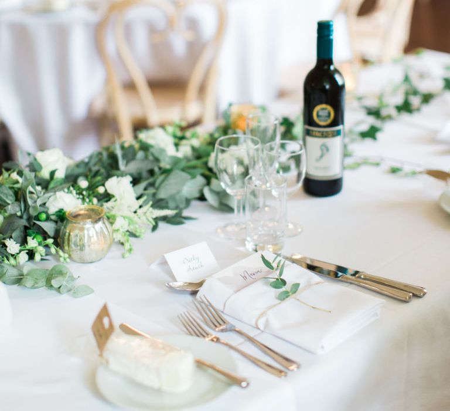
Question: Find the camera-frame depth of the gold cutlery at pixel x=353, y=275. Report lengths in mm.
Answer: 1282 millimeters from the camera.

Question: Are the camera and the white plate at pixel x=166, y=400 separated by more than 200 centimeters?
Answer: No

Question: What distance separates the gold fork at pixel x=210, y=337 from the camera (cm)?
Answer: It's roughly 115.2 centimeters from the lens.

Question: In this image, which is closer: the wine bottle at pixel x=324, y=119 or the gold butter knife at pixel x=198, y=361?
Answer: Going with the gold butter knife.

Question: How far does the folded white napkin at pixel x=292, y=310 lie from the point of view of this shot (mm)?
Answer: That's 1180 millimeters.

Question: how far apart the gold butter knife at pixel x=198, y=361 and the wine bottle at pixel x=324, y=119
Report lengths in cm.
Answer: roughly 55.9 centimeters

